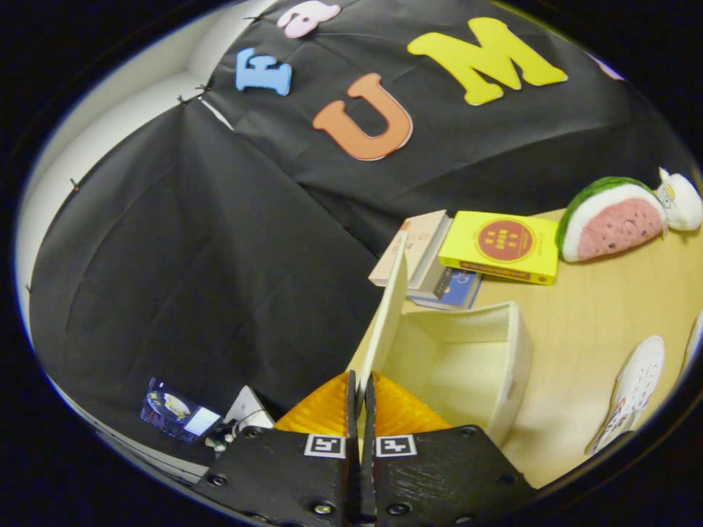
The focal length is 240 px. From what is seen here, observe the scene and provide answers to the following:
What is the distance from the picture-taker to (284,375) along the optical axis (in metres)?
0.89

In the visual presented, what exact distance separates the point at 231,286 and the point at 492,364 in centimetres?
87.6

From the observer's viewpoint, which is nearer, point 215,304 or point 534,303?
point 534,303

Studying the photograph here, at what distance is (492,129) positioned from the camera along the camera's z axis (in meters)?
0.45

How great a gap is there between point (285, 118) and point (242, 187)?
37.7 centimetres

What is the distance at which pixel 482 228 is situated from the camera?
1.606 feet

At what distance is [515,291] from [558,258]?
13.8 centimetres

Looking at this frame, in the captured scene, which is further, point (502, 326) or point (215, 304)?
point (215, 304)

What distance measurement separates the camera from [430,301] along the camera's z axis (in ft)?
1.77

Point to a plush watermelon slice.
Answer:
[614,219]

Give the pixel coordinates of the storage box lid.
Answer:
[387, 315]

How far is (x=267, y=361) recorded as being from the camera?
2.843 ft

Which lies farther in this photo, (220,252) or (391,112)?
(220,252)

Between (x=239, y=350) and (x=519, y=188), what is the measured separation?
1.19 m

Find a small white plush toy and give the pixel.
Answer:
(679, 201)

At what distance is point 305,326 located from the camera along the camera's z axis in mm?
934

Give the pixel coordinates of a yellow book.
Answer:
(500, 245)

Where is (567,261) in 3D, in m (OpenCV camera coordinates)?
(0.455, -0.008, 0.340)

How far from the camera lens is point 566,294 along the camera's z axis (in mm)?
307

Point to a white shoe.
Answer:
[635,391]

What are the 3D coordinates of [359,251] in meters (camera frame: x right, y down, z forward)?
(0.034, -0.062, 1.047)

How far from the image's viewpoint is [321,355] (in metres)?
0.95
